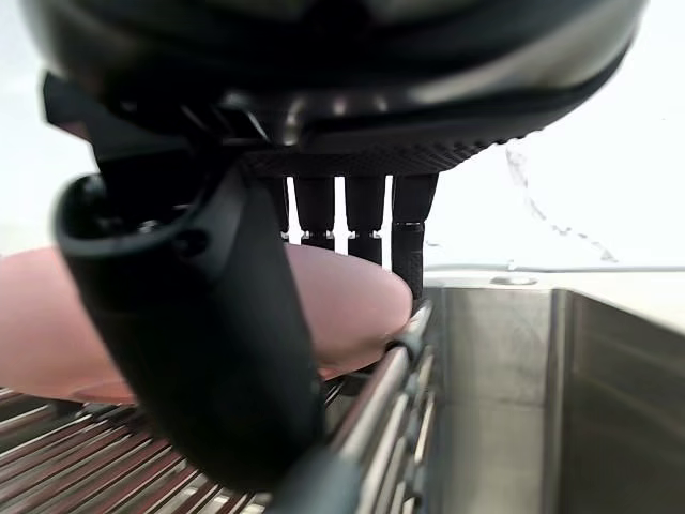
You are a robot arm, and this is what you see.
How far is point (x=647, y=106) from where the picture was taken?
~29.1 centimetres.
How far off is point (x=612, y=261) from whoever took this picture?
~30.5 centimetres.
Which is nearer to the camera, would you say: point (x=654, y=262) or point (x=33, y=338)?
Point (x=33, y=338).
Which one is closer to the lens, point (x=328, y=483) or point (x=306, y=285), in this image?
Point (x=328, y=483).
Would you say point (x=316, y=372) sits under 5 centimetres away from the camera? (Y/N)
N.
Tell me how far it is between point (x=612, y=261) and point (x=33, y=338).
~39.8 centimetres.
